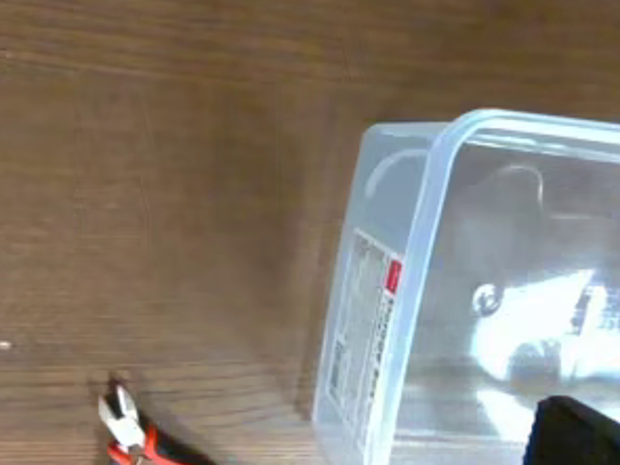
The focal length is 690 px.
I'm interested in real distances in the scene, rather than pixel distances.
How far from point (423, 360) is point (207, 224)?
138mm

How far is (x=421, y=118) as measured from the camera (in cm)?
34.3

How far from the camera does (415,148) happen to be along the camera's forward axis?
0.28 metres

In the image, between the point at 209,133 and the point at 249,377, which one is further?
the point at 249,377

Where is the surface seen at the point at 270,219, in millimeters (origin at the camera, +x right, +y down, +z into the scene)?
(-20, -6, 331)

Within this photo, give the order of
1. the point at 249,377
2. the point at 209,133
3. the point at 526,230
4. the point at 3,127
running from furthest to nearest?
1. the point at 526,230
2. the point at 249,377
3. the point at 209,133
4. the point at 3,127

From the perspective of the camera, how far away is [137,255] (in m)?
0.32

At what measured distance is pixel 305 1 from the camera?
313 millimetres

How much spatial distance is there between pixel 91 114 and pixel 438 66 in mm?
168

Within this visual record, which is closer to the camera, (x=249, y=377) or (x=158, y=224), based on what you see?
(x=158, y=224)

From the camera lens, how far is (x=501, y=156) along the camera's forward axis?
0.36 meters

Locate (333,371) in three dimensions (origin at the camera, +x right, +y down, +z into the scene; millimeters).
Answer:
(10, 67, 339)

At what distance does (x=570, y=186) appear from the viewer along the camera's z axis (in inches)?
14.83

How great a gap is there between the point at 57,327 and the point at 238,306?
0.286 feet

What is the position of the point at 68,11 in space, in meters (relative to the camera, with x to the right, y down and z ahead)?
(-0.105, -0.096, 0.282)

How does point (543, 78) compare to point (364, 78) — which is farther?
point (543, 78)

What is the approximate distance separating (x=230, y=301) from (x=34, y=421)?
0.11 meters

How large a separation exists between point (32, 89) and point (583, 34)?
0.27 m

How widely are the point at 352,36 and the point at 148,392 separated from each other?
0.647 feet

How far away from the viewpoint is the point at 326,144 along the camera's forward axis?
33.1 cm

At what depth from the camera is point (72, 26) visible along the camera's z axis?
0.930ft

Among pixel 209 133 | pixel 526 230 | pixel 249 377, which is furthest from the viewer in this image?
pixel 526 230

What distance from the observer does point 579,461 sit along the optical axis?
0.298 ft
